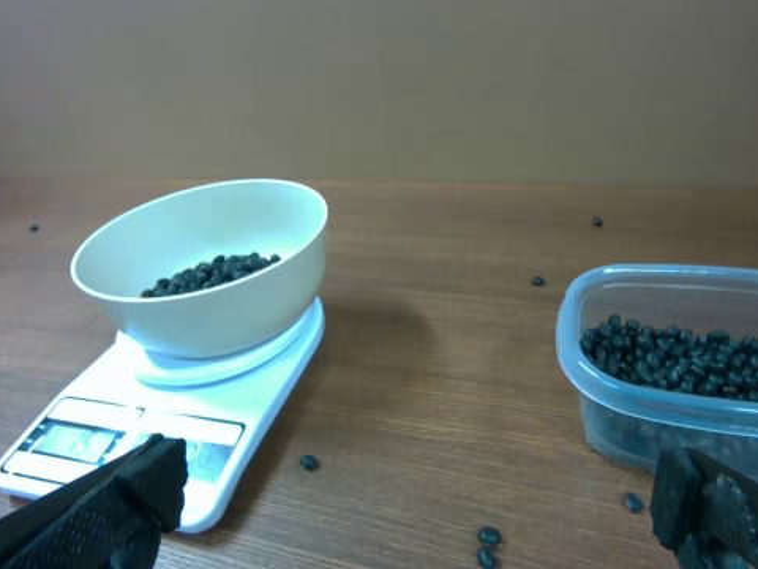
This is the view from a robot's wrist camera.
Should the end effector go left or right so it's aligned with the white bowl at (242, 215)?
Left
How deep is the white scale at (207, 402) relative to the fingertips, in the gripper's pointing direction? Use millimeters.
190 mm
how far do the fingers have to go forward to get to the white bowl at (242, 215)
Use millimeters.
332 mm
Should the TCP slide left or right to align with the white scale at (207, 402)?
Left
